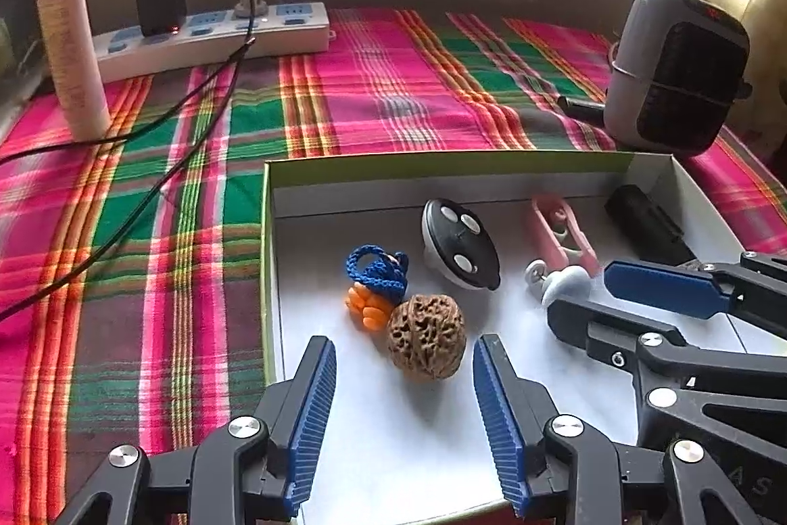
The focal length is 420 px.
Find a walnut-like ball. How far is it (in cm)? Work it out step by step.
Location: (428, 337)
Edges: (426, 295), (426, 379)
Size in the image = 379 − 295 = 84 px
True size ≈ 3.0 cm
Depth = focal length × true size ÷ size in the image = 420 × 3.0 ÷ 84 = 15.0 cm
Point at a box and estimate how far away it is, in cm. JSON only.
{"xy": [405, 454], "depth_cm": 13.2}
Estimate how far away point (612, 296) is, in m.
0.188
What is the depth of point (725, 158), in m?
0.322
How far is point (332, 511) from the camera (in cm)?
11.5
